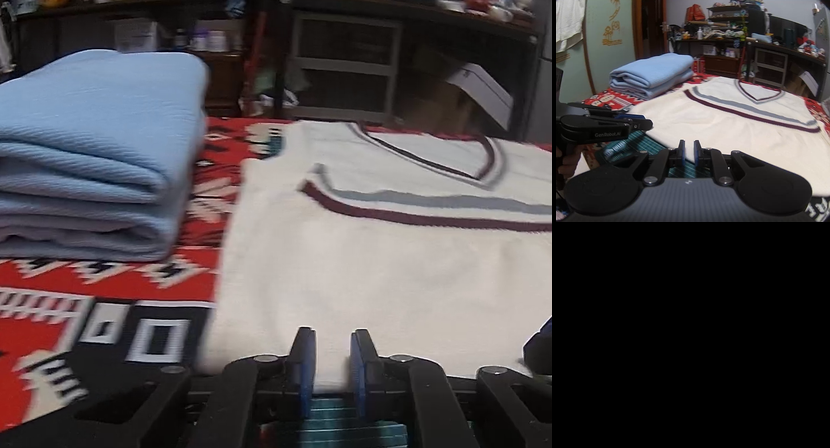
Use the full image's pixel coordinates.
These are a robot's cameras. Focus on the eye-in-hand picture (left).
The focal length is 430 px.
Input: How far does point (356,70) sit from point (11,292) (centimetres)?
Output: About 170.0 centimetres
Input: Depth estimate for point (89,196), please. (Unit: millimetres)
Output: About 217 millimetres
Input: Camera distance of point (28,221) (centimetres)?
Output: About 22.3 centimetres
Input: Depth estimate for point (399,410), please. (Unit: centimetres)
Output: About 9.2 centimetres
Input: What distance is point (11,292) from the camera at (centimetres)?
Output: About 20.6 centimetres
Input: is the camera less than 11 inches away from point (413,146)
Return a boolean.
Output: False
